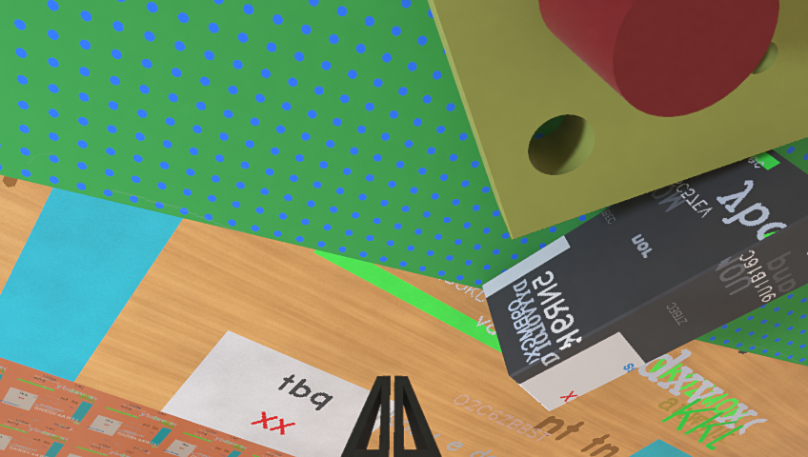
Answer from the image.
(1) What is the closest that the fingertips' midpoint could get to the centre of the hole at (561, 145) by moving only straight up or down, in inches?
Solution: 3
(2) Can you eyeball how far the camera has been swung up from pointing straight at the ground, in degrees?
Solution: 36
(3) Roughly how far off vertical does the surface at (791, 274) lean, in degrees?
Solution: 90
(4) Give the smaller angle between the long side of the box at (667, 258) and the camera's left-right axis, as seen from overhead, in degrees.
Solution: 39
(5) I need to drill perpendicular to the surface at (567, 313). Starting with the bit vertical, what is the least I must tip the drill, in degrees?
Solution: 90
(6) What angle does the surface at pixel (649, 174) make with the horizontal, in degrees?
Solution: 0
